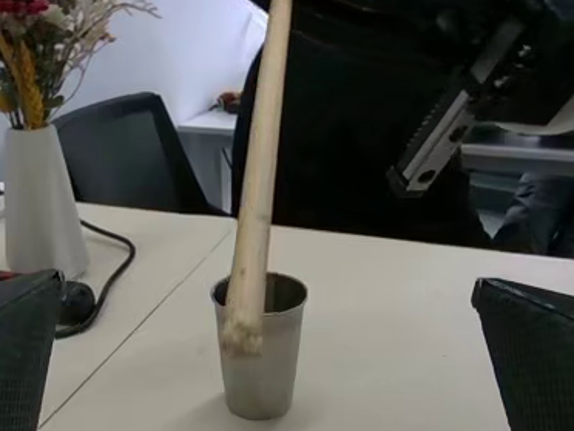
Q: Where along the depth axis is the spot at (466,33), counting from the camera? [millimeters] Number only.
A: 179
Q: Which would the camera see as farther away: the spot at (314,407) or the spot at (43,314)?
A: spot at (314,407)
Q: How much distance separates the camera from the spot at (81,343)? [millimeters] Number only.
A: 475
Q: camera distance: the spot at (50,130) less than the spot at (355,427)? (Y/N)
A: N
